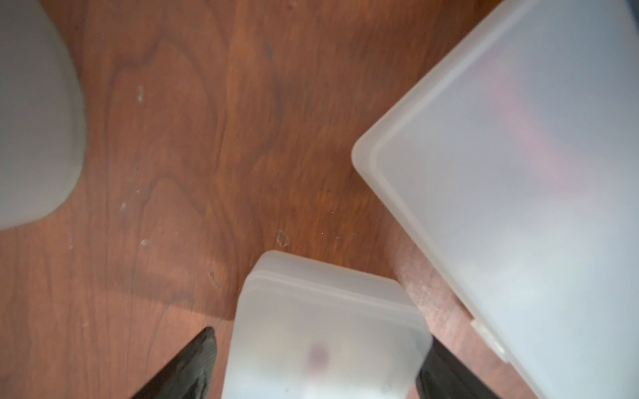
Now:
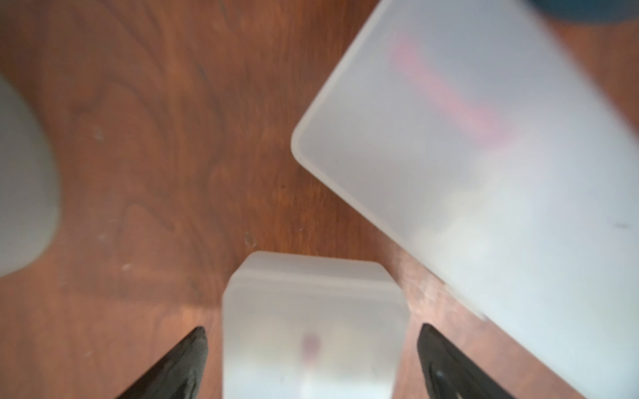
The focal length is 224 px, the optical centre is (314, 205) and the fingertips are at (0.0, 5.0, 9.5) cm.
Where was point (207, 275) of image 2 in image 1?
[229, 266]
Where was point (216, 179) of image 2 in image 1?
[260, 168]
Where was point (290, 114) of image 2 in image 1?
[353, 116]
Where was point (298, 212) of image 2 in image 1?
[339, 220]
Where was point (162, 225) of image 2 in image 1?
[192, 206]
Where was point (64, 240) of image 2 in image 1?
[80, 202]
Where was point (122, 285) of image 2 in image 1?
[135, 261]
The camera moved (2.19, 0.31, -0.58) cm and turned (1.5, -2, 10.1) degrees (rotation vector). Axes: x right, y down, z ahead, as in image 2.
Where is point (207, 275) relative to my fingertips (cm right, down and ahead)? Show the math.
Match in image 1: (229, 266)
Lens distortion: small
Corrected for the turn = (229, 266) rotated by (-1.5, 2, -10.1) degrees = (250, 285)
Disparity in x = 250 - 207 = 43 px
Pixels from centre = 250 - 314 = -64 px
Depth = (focal length * move right - pixels from centre * move ahead) / disparity = (224 * 2.19 - (-64) * (-0.58)) / 43 = (490.56 - 37.12) / 43 = 453.44 / 43 = 10.5 cm
Right of the camera ~ -5.1 cm
Down from the camera ~ 3.1 cm
Offset = (right, down, depth) - fingertips = (-5.1, 3.1, 10.5) - (0.0, 5.0, 9.5) = (-5.1, -1.9, 1.0) cm
Between the fingers? no
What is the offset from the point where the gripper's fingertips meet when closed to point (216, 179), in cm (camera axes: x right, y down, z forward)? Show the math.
Match in image 1: (260, 168)
Lens distortion: small
Corrected for the turn = (260, 168) rotated by (-1.5, 2, -10.1) degrees = (263, 183)
Disparity in x = 263 - 216 = 47 px
Pixels from centre = 263 - 314 = -51 px
Depth = (focal length * move right - pixels from centre * move ahead) / disparity = (224 * 2.19 - (-51) * (-0.58)) / 47 = (490.56 - 29.58) / 47 = 460.98 / 47 = 9.8 cm
Right of the camera = (x - centre x) * depth / focal length = (216 - 314) * 9.8 / 224 = -4.3 cm
Down from the camera = (y - centre y) * depth / focal length = (179 - 205) * 9.8 / 224 = -1.1 cm
Offset = (right, down, depth) - fingertips = (-4.3, -1.1, 9.8) - (0.0, 5.0, 9.5) = (-4.3, -6.1, 0.3) cm
Between the fingers? no
